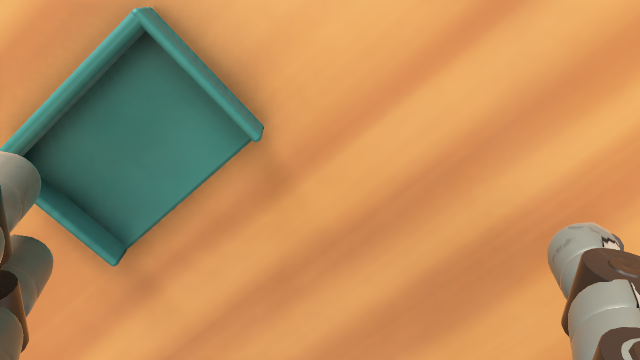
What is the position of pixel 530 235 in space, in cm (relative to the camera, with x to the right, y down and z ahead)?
(7.8, 2.1, 17.8)

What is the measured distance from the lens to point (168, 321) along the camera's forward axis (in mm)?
189

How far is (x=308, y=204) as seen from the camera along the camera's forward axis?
0.17 m

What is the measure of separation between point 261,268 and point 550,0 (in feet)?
0.43

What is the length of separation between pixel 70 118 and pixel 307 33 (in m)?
0.08

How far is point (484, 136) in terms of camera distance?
0.536ft

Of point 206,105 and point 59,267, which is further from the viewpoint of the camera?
point 59,267

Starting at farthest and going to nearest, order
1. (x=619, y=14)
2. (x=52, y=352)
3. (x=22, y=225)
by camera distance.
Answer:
(x=52, y=352) → (x=22, y=225) → (x=619, y=14)

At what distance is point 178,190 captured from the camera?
165mm

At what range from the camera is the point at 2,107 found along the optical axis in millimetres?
155

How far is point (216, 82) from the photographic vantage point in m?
0.15

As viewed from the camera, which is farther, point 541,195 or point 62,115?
point 541,195

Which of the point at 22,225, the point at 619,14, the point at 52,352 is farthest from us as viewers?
the point at 52,352

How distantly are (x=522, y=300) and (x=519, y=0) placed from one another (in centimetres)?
11.3

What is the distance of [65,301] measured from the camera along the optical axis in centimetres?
18.4

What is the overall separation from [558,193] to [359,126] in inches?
3.02

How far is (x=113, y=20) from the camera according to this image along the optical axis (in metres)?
0.15

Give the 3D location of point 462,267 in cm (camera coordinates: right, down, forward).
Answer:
(5.4, 3.3, 18.3)

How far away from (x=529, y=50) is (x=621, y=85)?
0.03 meters

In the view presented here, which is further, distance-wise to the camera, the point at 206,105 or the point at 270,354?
the point at 270,354

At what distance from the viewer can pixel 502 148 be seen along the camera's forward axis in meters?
0.17

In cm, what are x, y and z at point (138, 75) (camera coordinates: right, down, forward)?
(-5.7, -3.3, 15.0)

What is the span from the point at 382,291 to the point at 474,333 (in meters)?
0.04
